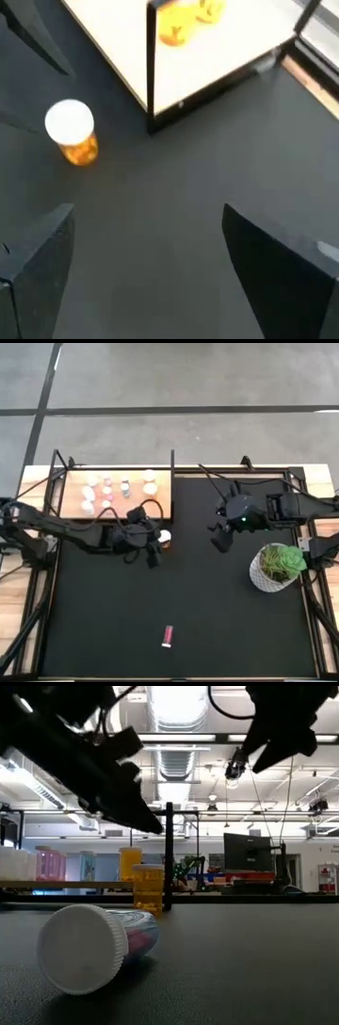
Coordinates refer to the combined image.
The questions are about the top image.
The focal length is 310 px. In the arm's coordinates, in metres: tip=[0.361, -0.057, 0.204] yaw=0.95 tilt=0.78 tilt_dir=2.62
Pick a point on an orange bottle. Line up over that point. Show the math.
Orange bottle: at (73, 132)
Where the gripper would land: (160, 272)
Error right in the picture ≈ -0.076 m
Error up in the picture ≈ 0.119 m
Picture right, in the arm's axes = (cos(yaw), sin(yaw)) = (cos(0.95), sin(0.95)) = (0.582, 0.813)
Picture up, in the arm's axes = (-sin(yaw), cos(yaw)) = (-0.813, 0.582)
Move = error right · picture right + error up · picture up = -0.076 · (0.582, 0.813) + 0.119 · (-0.813, 0.582) = (-0.141, 0.007) m
Target = tip + move = (0.361, -0.057) + (-0.141, 0.007) = (0.220, -0.050) m
Length of the move = √((-0.141)² + 0.007²) = 0.141 m
Lined up before the move (within 0.02 m)? 0.141 ≥ 0.02, so no
